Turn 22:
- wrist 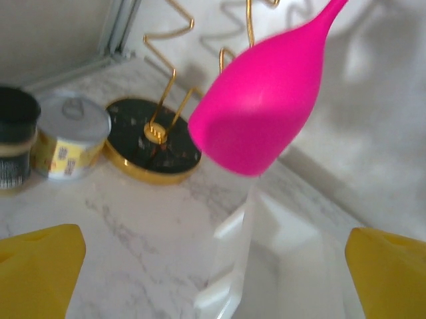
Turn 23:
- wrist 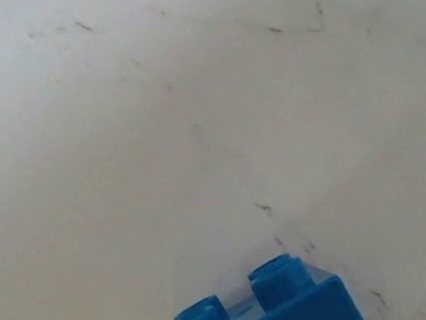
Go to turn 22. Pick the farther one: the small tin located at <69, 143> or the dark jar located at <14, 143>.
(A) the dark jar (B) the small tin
B
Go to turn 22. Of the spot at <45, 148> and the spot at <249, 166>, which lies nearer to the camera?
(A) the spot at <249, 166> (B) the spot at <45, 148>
A
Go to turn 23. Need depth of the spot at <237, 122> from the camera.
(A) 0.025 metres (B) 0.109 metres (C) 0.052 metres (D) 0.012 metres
B
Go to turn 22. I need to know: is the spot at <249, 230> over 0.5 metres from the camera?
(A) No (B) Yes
A
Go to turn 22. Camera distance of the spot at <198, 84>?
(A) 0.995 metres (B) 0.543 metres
B
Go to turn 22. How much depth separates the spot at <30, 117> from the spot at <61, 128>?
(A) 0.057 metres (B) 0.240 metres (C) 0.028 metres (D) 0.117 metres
A
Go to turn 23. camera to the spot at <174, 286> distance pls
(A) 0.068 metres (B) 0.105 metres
B
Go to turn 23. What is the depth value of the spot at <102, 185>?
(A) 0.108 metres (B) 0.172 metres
A
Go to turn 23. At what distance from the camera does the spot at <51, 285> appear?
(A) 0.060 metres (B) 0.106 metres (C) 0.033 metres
B
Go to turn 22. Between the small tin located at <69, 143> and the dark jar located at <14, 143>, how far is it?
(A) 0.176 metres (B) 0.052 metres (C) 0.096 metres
B
